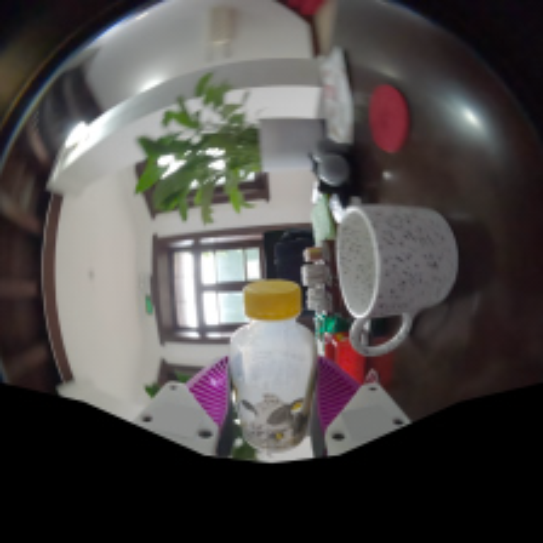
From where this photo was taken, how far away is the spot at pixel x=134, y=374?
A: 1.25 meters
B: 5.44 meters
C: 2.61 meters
C
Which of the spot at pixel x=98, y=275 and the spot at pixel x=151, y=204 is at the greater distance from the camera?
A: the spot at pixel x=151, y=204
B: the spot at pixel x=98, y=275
A
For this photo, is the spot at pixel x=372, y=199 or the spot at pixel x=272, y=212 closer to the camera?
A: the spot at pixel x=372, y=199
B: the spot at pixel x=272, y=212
A
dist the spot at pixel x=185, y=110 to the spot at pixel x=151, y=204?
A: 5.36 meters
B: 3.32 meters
B
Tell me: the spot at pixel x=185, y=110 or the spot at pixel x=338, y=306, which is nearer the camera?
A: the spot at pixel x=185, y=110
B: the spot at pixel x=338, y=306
B
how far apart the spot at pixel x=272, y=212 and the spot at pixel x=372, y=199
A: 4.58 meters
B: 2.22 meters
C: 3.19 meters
C
